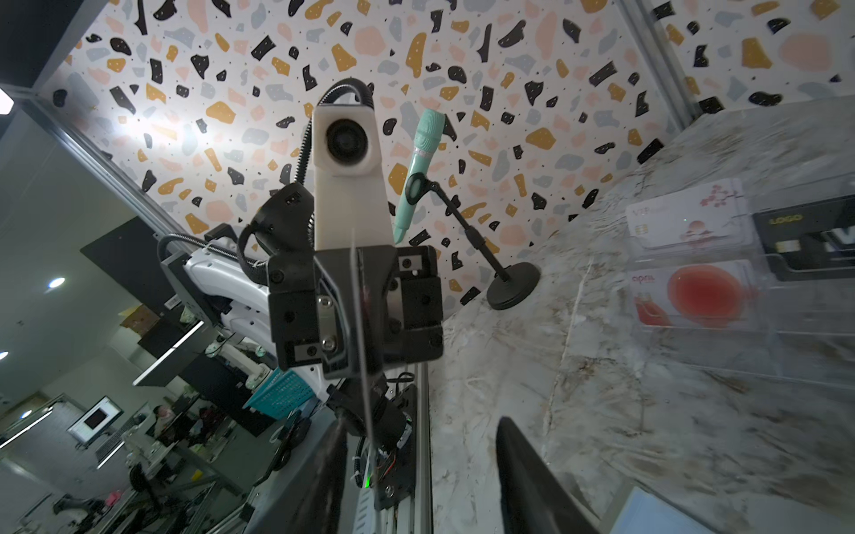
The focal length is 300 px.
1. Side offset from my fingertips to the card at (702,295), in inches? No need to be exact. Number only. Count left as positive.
-10
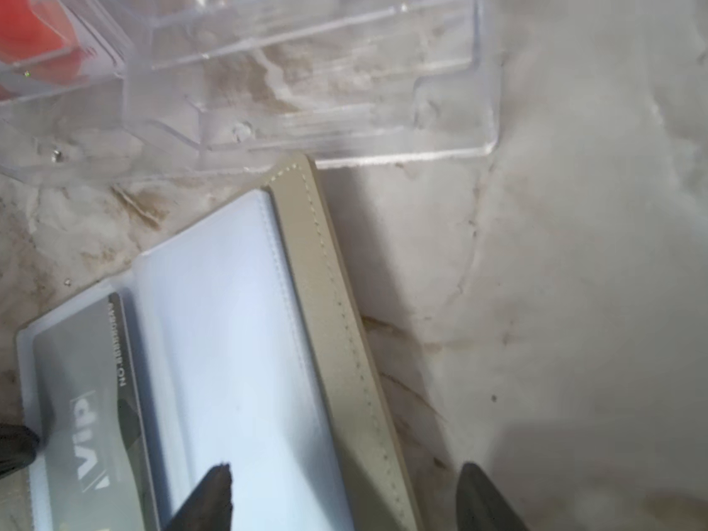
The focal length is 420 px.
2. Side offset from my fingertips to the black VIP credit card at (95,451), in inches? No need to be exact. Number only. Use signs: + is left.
3
